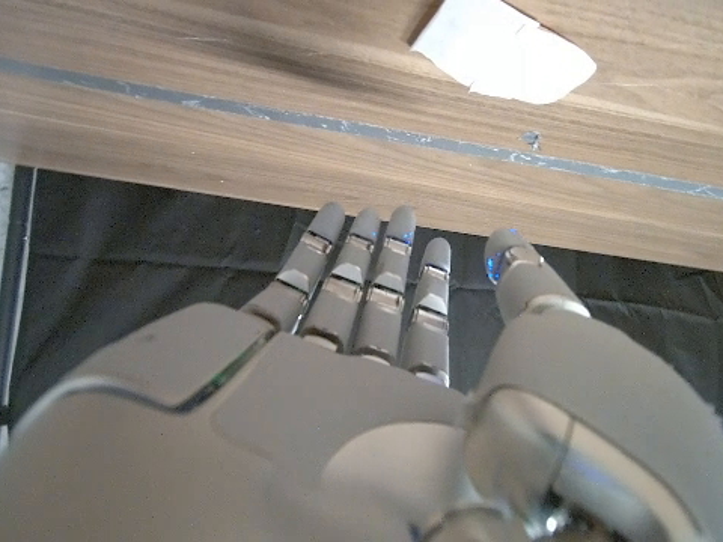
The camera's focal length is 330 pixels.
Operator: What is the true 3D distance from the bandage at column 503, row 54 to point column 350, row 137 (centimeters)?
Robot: About 14.3 centimeters.
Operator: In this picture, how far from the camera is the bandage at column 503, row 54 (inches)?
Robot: Looks like 6.8 inches.
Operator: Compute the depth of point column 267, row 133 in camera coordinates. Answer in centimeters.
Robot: I'd estimate 30.4 centimeters.
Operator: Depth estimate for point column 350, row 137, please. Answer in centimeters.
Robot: The depth is 28.8 centimeters.
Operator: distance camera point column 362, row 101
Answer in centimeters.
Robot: The depth is 23.7 centimeters.
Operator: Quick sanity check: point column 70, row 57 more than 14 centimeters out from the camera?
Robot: Yes.
